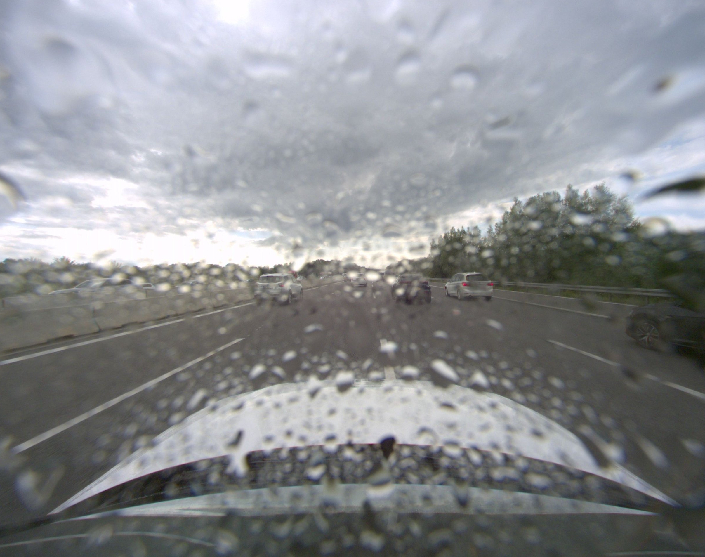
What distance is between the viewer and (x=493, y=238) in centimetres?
3374

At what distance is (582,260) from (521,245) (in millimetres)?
4933

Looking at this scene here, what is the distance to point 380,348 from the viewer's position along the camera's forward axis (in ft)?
19.6

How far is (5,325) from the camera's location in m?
6.45

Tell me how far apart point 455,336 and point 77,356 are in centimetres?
812

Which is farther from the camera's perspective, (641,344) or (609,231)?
(609,231)

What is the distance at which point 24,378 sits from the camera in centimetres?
458

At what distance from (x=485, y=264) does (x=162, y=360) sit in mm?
43891

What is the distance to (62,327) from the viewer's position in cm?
756

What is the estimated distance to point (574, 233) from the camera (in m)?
23.7

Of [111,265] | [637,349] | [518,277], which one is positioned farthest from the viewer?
[111,265]

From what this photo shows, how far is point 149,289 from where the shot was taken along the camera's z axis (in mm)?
16234

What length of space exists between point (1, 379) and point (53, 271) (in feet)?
302

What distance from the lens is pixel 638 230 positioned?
21.1 meters

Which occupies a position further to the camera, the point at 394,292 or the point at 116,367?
the point at 394,292

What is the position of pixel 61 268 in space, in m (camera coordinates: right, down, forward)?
(-70.98, -2.38, 70.32)

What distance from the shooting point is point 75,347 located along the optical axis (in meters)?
6.66

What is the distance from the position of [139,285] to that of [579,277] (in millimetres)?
29892

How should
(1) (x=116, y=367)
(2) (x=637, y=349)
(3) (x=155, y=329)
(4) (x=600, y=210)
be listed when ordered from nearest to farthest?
(1) (x=116, y=367)
(2) (x=637, y=349)
(3) (x=155, y=329)
(4) (x=600, y=210)

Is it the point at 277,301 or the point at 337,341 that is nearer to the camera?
the point at 337,341

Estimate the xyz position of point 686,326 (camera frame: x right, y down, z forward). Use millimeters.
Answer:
(5875, 837, 4896)

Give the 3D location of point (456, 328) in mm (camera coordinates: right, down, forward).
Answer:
(2892, 1384, 7886)

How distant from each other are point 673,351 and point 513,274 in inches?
1091
